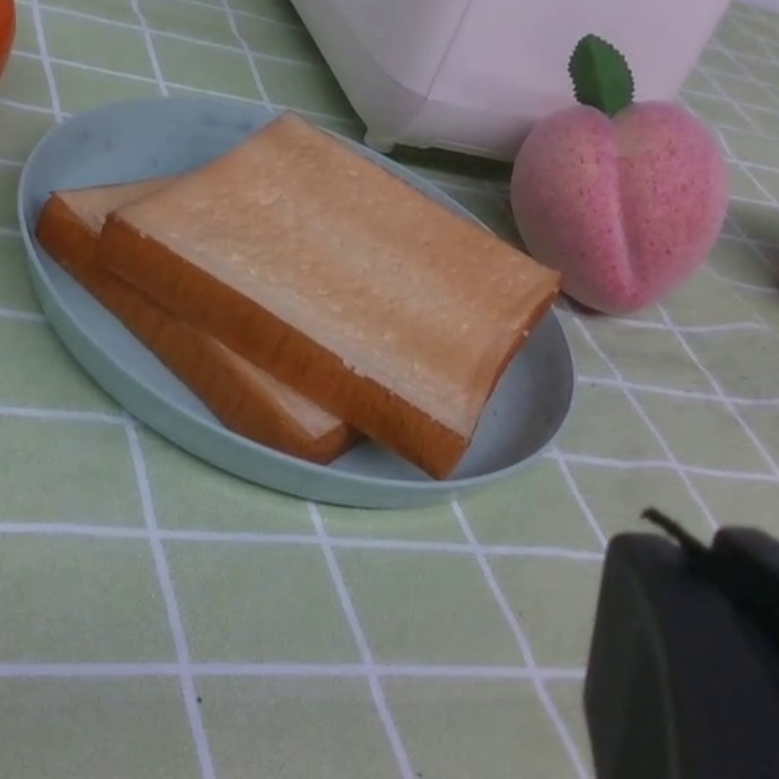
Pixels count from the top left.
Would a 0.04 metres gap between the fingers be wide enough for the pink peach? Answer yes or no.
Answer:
No
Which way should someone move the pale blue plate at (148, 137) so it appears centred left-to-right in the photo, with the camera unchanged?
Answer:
Right
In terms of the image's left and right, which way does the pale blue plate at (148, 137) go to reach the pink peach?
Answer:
Right
